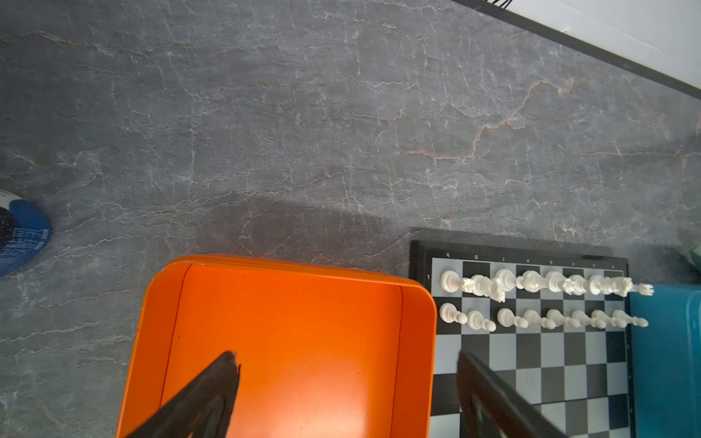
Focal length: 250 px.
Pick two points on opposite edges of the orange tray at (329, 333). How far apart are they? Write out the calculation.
True span: about 18.3 cm
Opposite edges: (134, 346), (434, 346)
Apparent span = 434 - 134 = 300 px
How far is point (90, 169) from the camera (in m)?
0.18
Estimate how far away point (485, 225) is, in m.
0.26
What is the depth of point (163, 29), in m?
0.20
